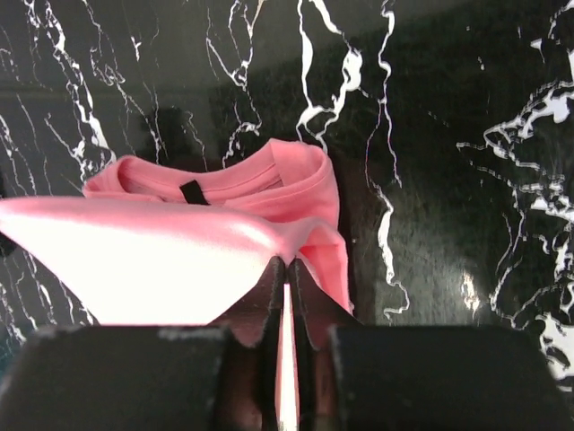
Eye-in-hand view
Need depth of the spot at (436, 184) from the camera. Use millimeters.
192 millimeters
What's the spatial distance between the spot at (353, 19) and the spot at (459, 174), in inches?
3.9 inches
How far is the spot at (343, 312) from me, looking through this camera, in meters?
0.089 meters
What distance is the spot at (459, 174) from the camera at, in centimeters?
18.6 centimeters
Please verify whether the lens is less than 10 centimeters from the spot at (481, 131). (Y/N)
N
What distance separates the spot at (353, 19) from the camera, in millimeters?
184 millimeters
